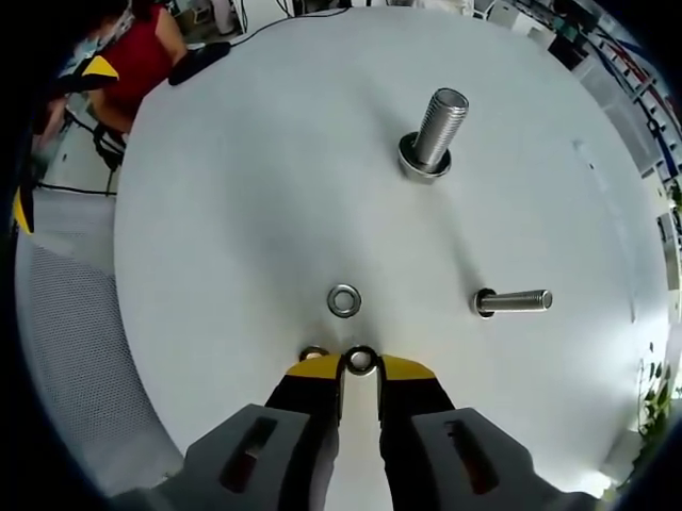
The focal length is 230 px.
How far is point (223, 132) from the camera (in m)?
0.16
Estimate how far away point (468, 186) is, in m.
0.14
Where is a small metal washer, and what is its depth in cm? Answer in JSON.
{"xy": [342, 287], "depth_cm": 13.2}
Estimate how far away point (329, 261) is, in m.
0.14
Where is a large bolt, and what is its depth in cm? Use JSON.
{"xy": [424, 159], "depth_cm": 12.5}
